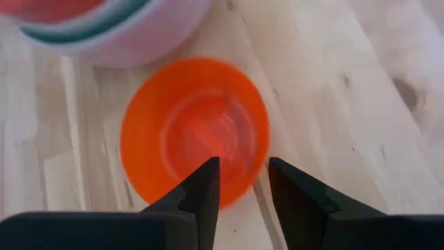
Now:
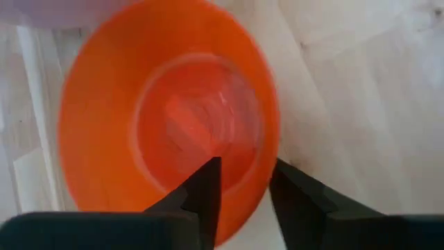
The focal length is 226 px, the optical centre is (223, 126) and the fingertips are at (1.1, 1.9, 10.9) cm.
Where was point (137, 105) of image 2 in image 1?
[166, 125]
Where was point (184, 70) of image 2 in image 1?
[201, 102]
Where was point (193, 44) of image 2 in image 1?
[208, 86]
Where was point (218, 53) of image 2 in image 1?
[226, 91]
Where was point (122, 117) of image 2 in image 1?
[156, 132]
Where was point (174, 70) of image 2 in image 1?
[192, 102]
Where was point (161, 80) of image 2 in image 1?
[182, 109]
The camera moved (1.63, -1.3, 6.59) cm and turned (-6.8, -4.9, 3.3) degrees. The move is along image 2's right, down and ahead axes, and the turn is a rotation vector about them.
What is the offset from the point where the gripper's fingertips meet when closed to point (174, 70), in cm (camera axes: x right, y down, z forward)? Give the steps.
Match in image 1: (192, 102)
Lens distortion: small
With the camera's turn undone = (192, 102) rotated by (6.8, 4.9, -3.3) degrees = (209, 76)
Shift in x = 209 − 174 = 35 px
Pixels from centre = 209 − 223 = -14 px
Depth = (focal length × move right − pixels from centre × move ahead) ÷ shift = (226 × 1.63 − (-14) × 6.59) ÷ 35 = (368.38 − (-92.26)) ÷ 35 = 460.64 ÷ 35 = 13.2 cm
Right of the camera = (x − centre x) × depth ÷ focal length = (174 − 223) × 13.2 ÷ 226 = -2.9 cm
Down from the camera = (y − centre y) × depth ÷ focal length = (70 − 126) × 13.2 ÷ 226 = -3.3 cm
Offset = (right, down, depth) − fingertips = (-2.9, -3.3, 13.2) − (1.1, 1.9, 10.9) = (-4.0, -5.2, 2.3) cm
If I closed now, would that point be between the fingertips? no
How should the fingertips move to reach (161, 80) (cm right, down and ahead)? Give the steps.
Match in image 1: (182, 109)
Lens distortion: small
With the camera's turn undone = (182, 109) rotated by (6.8, 4.9, -3.3) degrees = (200, 84)
Shift in x = 200 − 161 = 39 px
Pixels from centre = 200 − 223 = -23 px
Depth = (focal length × move right − pixels from centre × move ahead) ÷ shift = (226 × 1.63 − (-23) × 6.59) ÷ 39 = (368.38 − (-151.57)) ÷ 39 = 519.95 ÷ 39 = 13.3 cm
Right of the camera = (x − centre x) × depth ÷ focal length = (161 − 223) × 13.3 ÷ 226 = -3.6 cm
Down from the camera = (y − centre y) × depth ÷ focal length = (80 − 126) × 13.3 ÷ 226 = -2.7 cm
Offset = (right, down, depth) − fingertips = (-3.6, -2.7, 13.3) − (1.1, 1.9, 10.9) = (-4.7, -4.6, 2.4) cm
If I closed now, would that point be between the fingertips? no
